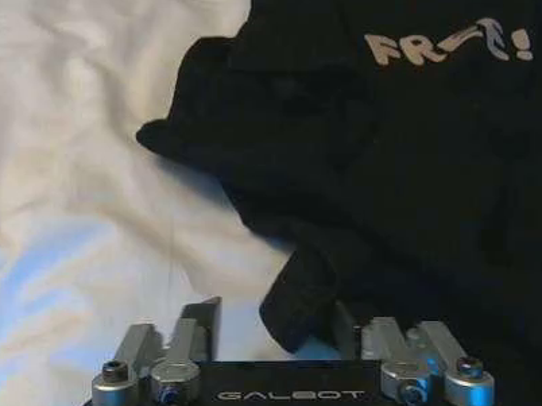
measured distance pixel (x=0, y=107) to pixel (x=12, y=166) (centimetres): 6.8
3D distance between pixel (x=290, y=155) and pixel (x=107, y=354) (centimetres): 14.1
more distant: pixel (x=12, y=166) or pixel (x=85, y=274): pixel (x=12, y=166)
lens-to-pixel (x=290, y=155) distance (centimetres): 29.8
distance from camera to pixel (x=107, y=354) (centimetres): 23.5
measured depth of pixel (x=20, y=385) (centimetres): 23.1
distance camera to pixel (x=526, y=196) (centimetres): 33.5
